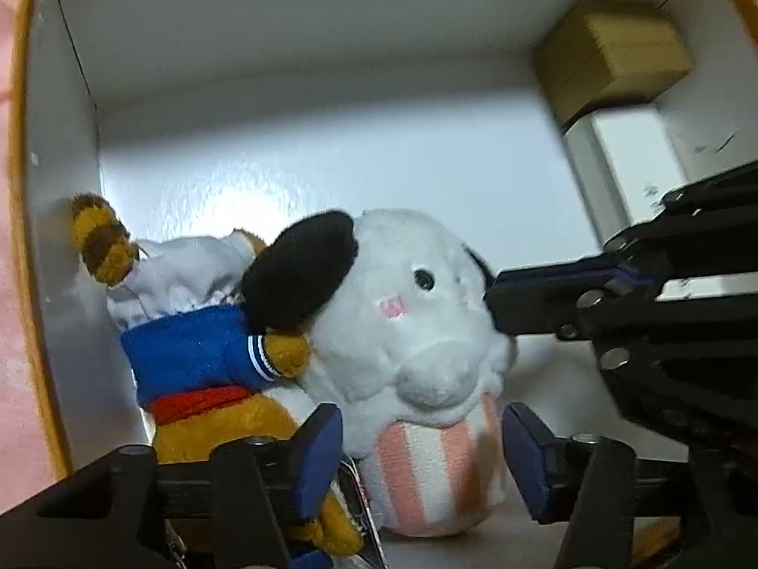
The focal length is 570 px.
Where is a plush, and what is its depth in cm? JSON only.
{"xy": [408, 351], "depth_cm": 16.0}
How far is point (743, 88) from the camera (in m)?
0.231
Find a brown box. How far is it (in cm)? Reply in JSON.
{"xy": [621, 51], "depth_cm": 24.1}
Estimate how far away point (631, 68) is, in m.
0.240
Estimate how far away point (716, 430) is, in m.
0.101
